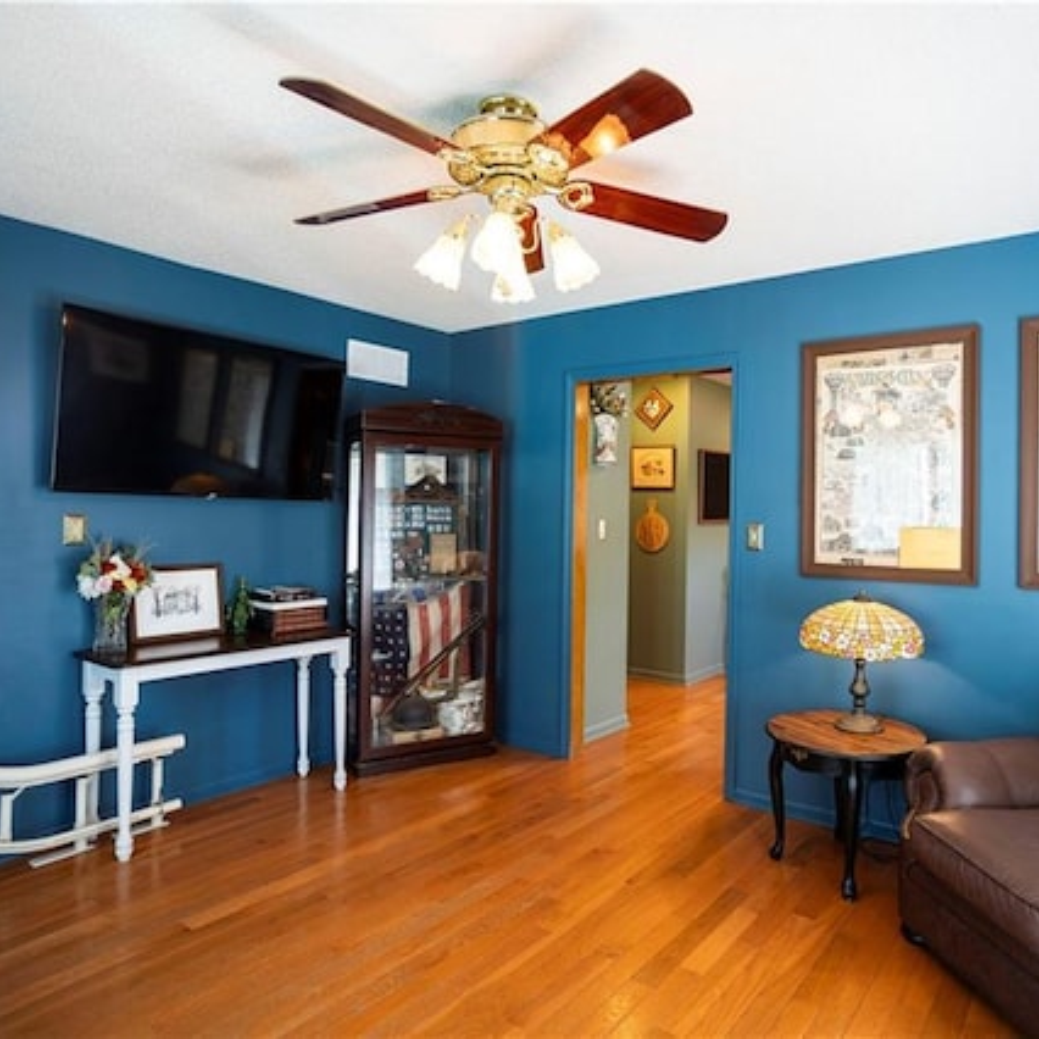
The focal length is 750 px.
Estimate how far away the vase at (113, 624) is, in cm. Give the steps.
Edges: (112, 596), (110, 654)
True span ≈ 23.2 cm
Span in the image = √((112 − 110)² + (654 − 596)²) = 58 px
Distance from the camera = focal length × true span / span in the image = 750 × 23.2 / 58 = 300.0 cm
